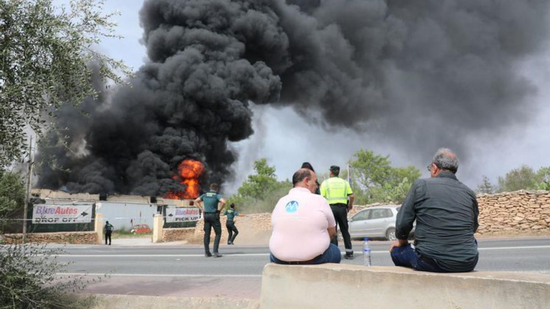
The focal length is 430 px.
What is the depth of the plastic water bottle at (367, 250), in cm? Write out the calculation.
Edges: (366, 238), (367, 266)
Actual span ≈ 28.5 cm
Apparent span = √((367 - 366)² + (266 - 238)²) = 28 px
Depth = focal length · actual span / apparent span = 430 · 28.5 / 28 = 437.7 cm
